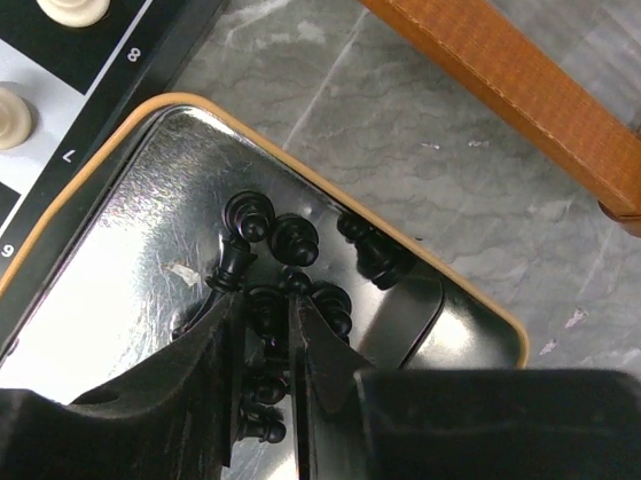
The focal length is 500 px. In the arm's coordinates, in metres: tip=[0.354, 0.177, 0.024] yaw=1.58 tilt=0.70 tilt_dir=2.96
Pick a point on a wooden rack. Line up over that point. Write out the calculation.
Wooden rack: pixel (524, 100)
Going straight down, the gripper lands at: (262, 297)
Gap right in the image ≈ 0.074 m
Gap up in the image ≈ 0.060 m
Image right, in the arm's axes = (cos(yaw), sin(yaw)) = (cos(1.58), sin(1.58)) = (-0.009, 1.000)
Image up, in the arm's axes = (-sin(yaw), cos(yaw)) = (-1.000, -0.009)
Move = gap right × image right + gap up × image up = 0.074 × (-0.009, 1.000) + 0.060 × (-1.000, -0.009) = (-0.061, 0.073) m
Goal = tip + move = (0.354, 0.177) + (-0.061, 0.073) = (0.293, 0.250) m
Length of the move = √((-0.061)² + 0.073²) = 0.095 m
Lined up before the move (within 0.02 m)? 0.095 ≥ 0.02, so no
